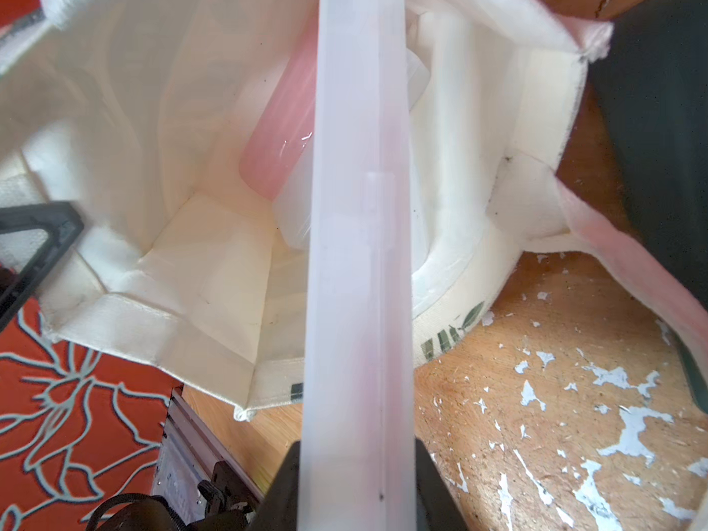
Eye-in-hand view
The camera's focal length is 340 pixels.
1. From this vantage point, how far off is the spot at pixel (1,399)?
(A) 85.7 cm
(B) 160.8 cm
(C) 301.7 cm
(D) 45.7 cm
D
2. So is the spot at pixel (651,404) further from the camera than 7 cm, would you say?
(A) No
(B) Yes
B
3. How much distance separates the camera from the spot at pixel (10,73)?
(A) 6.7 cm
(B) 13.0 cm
B
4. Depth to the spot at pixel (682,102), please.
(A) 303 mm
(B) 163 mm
B
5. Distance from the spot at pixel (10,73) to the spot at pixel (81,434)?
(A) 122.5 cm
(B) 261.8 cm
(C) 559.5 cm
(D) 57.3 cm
D
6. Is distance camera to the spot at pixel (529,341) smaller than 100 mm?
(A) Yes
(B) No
B
